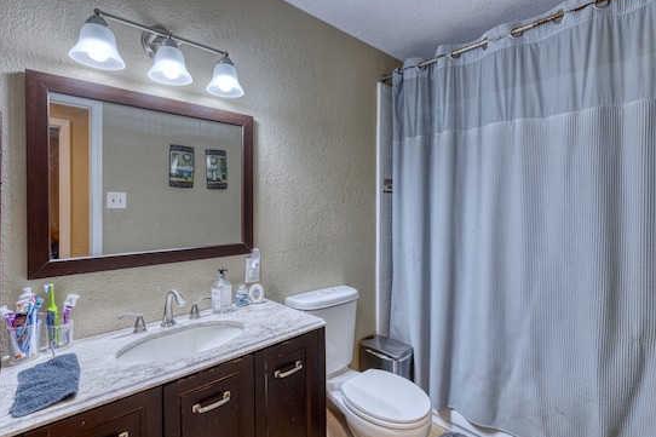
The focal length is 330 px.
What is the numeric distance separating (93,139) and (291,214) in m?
0.93

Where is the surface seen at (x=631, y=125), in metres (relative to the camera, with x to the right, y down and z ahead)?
(1.31, -0.40, 1.40)

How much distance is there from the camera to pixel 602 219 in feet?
4.84

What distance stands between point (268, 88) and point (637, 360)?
209 centimetres

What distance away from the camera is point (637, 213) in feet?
4.59

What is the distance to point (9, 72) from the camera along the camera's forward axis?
3.42 ft

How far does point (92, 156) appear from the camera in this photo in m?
1.20

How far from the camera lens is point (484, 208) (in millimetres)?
1809

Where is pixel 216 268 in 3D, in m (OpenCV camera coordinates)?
(-0.53, 0.23, 1.54)

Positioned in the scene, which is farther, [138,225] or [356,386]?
[356,386]

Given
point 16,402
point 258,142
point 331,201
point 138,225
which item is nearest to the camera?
point 16,402

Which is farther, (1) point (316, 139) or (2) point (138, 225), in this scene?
(1) point (316, 139)

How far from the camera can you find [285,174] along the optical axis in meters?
1.76

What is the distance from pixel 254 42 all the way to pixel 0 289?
1.42 meters

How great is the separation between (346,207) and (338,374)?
0.99m

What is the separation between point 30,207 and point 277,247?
100 cm

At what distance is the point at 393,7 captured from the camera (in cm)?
177

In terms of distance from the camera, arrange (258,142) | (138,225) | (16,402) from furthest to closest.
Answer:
1. (258,142)
2. (138,225)
3. (16,402)

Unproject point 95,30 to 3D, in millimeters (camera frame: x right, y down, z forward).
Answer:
(-768, -619, 1056)

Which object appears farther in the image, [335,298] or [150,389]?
[335,298]

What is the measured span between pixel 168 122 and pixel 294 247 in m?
0.87

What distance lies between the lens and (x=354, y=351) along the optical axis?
216 centimetres

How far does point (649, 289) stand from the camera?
1.38 meters
